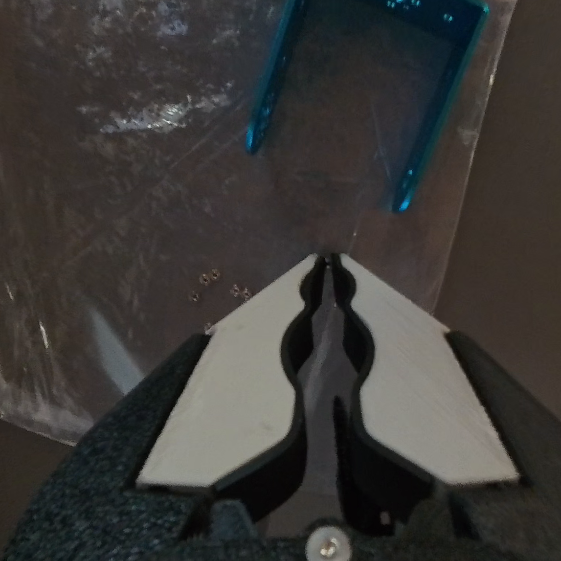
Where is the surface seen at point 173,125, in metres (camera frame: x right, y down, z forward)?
(-0.037, -0.055, 0.152)

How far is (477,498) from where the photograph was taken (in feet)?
0.184

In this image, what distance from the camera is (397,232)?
0.150m

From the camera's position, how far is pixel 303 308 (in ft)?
0.340

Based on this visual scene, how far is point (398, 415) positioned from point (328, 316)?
87 millimetres

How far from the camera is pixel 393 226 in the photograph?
14.9 centimetres

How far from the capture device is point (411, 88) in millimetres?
141

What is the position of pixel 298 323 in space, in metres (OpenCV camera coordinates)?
(0.005, 0.011, 0.100)

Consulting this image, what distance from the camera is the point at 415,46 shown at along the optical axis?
13.8 cm

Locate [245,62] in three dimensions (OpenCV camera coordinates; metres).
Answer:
(-0.011, -0.076, 0.145)

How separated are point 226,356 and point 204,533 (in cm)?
3.7

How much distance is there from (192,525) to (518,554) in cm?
4.7

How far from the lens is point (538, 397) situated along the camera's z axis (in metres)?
0.154

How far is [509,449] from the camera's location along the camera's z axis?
0.062m

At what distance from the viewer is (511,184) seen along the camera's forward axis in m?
0.142
